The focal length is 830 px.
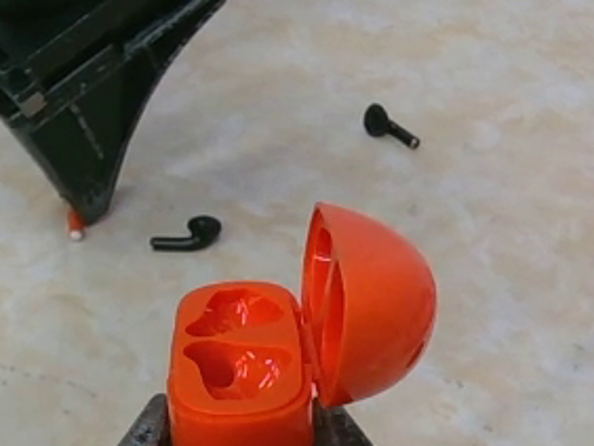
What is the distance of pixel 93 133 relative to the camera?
34.8cm

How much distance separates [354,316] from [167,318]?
0.24m

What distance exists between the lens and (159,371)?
1.045 ft

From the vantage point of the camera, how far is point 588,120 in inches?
18.13

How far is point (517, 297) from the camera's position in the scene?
0.36 m

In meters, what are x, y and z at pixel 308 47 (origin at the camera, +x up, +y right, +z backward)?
(0.105, 0.007, -0.511)

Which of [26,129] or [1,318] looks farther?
[1,318]

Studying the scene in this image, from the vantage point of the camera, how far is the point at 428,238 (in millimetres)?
382

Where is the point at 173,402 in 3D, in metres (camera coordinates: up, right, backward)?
(-0.025, -0.017, -0.110)

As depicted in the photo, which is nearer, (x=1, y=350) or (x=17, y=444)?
(x=17, y=444)

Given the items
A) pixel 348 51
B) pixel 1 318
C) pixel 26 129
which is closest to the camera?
pixel 26 129

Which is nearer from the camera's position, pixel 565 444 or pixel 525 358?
pixel 565 444

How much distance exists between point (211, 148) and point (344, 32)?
0.474 feet

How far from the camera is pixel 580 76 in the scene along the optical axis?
1.623 feet

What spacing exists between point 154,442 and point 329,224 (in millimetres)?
42

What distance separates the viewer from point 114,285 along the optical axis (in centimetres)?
35.3

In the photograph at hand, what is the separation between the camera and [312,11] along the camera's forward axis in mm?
546

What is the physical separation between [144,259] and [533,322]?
0.17 m

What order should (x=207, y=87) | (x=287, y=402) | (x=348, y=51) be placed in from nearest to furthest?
(x=287, y=402)
(x=207, y=87)
(x=348, y=51)

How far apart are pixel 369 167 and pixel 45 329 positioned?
0.18 metres

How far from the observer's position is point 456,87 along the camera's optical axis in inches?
19.00

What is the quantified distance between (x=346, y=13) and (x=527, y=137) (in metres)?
0.16

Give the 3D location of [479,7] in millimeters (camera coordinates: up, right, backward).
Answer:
(140, 119, -557)
